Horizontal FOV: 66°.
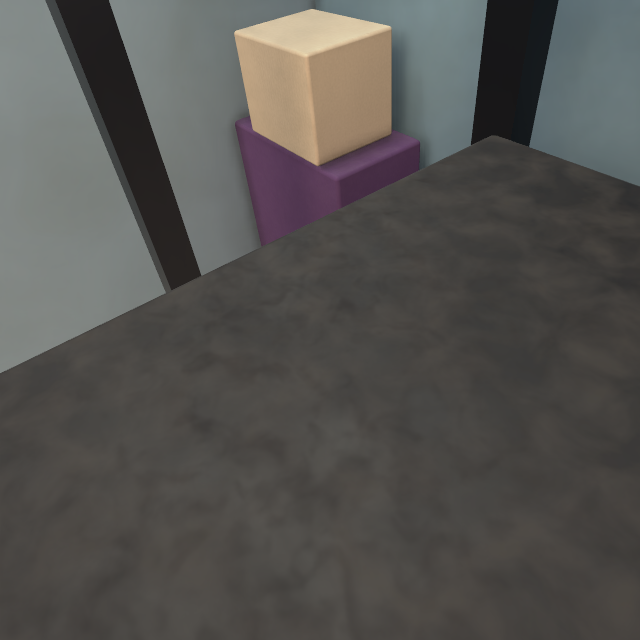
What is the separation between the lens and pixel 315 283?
46.1 cm

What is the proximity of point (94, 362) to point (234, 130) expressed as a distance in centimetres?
114.0

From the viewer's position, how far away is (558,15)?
2.798 ft

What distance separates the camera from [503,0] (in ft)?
2.066

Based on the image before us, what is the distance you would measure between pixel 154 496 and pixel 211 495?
0.124 ft

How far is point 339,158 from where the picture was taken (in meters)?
1.161

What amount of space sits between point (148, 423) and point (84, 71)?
0.503 metres

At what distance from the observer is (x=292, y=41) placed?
1.044 metres

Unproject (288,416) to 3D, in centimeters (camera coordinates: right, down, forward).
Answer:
(-2.3, 6.9, 35.6)

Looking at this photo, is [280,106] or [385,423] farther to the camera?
[280,106]

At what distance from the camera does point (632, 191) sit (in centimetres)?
51.8

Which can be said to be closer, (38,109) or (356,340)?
(356,340)

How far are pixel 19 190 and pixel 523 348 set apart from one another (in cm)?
120.3

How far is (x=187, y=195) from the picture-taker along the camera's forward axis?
1419 millimetres

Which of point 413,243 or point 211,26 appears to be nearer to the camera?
point 413,243

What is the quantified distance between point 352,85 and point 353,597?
1042mm

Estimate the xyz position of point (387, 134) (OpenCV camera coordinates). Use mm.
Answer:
(164, -452, 1209)

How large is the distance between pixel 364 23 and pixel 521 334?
96.6 cm

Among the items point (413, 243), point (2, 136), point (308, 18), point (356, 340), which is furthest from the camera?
point (308, 18)

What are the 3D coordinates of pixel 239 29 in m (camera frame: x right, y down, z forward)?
(-0.205, -0.740, 1.264)

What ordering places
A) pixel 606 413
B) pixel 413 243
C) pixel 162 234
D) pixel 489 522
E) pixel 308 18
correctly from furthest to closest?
pixel 308 18 → pixel 162 234 → pixel 413 243 → pixel 606 413 → pixel 489 522

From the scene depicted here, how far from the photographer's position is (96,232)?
4.327 feet

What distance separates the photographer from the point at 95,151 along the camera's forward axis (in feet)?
3.979
